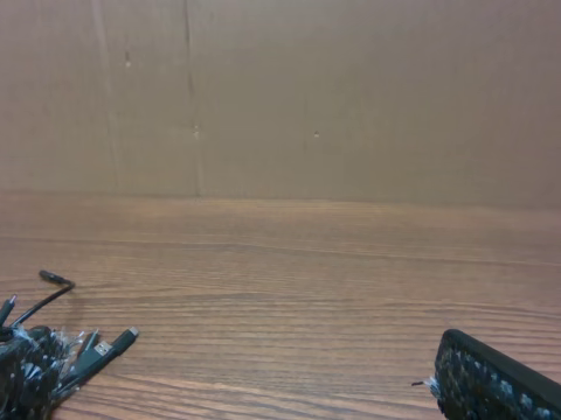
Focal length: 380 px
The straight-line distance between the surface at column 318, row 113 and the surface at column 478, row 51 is 0.229 m.
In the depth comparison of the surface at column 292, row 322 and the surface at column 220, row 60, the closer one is the surface at column 292, row 322.
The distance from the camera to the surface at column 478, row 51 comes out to 0.533 m.
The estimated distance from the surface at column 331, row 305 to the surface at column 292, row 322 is 0.049 m.
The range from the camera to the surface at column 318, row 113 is 0.580 m.
